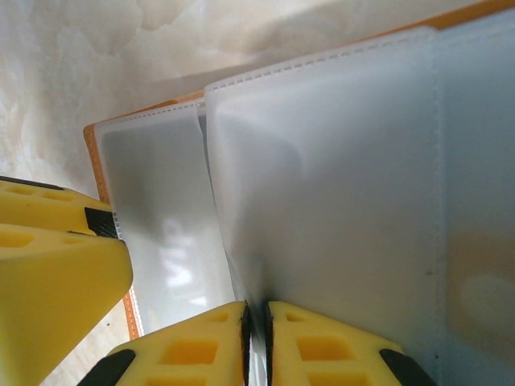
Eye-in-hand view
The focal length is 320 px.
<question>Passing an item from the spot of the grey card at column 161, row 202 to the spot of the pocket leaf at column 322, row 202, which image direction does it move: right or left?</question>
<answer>right</answer>
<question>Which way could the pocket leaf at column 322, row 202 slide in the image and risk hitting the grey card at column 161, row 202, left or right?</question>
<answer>left</answer>
